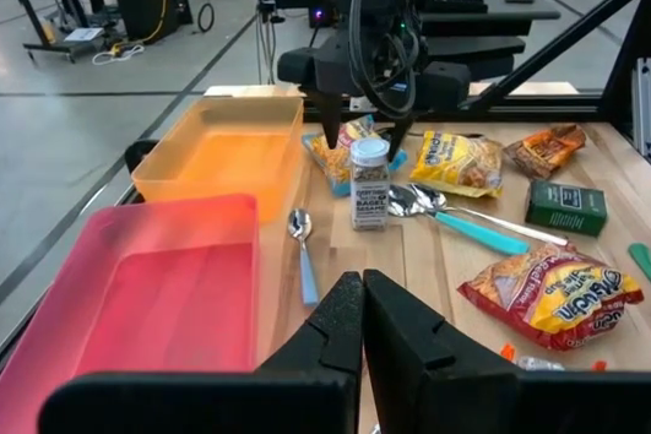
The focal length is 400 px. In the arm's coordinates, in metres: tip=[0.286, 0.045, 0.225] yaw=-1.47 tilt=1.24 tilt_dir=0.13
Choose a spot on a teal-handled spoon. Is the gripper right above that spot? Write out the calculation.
Teal-handled spoon: at (466, 220)
Where the gripper would land: below the image
Error right in the image ≈ 0.152 m
Error up in the image ≈ 0.312 m
Image right, in the arm's axes = (cos(yaw), sin(yaw)) = (cos(-1.47), sin(-1.47)) = (0.101, -0.995)
Image up, in the arm's axes = (-sin(yaw), cos(yaw)) = (0.995, 0.101)
Move = error right × image right + error up × image up = 0.152 × (0.101, -0.995) + 0.312 × (0.995, 0.101) = (0.326, -0.120) m
Target = tip + move = (0.286, 0.045) + (0.326, -0.120) = (0.612, -0.075) m
Length of the move = √(0.326² + (-0.120)²) = 0.347 m
Lined up (within 0.02 m)? 0.347 ≥ 0.02, so no
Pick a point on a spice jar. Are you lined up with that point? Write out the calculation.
Spice jar: at (370, 184)
Where the gripper would land: below the image
Error right in the image ≈ 0.030 m
Error up in the image ≈ 0.299 m
Image right, in the arm's axes = (cos(yaw), sin(yaw)) = (cos(-1.47), sin(-1.47)) = (0.101, -0.995)
Image up, in the arm's axes = (-sin(yaw), cos(yaw)) = (0.995, 0.101)
Move = error right × image right + error up × image up = 0.030 × (0.101, -0.995) + 0.299 × (0.995, 0.101) = (0.301, 0.000) m
Target = tip + move = (0.286, 0.045) + (0.301, 0.000) = (0.587, 0.045) m
Length of the move = √(0.301² + 0.000²) = 0.301 m
Lined up (within 0.02 m)? 0.301 ≥ 0.02, so no
